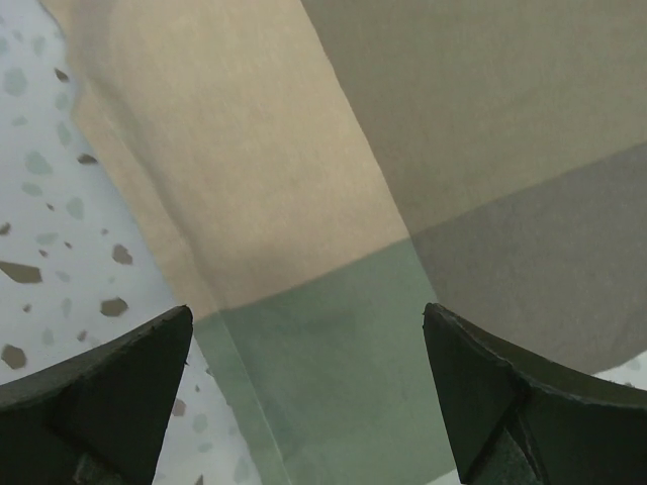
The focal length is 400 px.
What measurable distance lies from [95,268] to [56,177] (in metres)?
0.070

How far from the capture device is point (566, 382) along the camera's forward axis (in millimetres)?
77

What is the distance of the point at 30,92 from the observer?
27.1cm

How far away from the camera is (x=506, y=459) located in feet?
0.275

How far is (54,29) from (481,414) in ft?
1.138

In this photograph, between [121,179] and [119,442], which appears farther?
[121,179]

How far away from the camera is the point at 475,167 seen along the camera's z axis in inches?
10.26

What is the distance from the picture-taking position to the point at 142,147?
0.276 metres

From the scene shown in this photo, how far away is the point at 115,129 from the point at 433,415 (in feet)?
0.970

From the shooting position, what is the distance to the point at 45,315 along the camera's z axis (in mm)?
280

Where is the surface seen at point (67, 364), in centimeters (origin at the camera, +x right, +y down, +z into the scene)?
(-6.0, 2.7, 8.9)

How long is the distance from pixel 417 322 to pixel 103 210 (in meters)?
0.235

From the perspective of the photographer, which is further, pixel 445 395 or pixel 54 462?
pixel 445 395

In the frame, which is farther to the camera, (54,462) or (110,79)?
(110,79)

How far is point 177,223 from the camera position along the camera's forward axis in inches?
11.40

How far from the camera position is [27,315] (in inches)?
10.96

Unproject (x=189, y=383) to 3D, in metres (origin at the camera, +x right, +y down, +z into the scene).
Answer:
(-0.107, 0.105, 0.298)
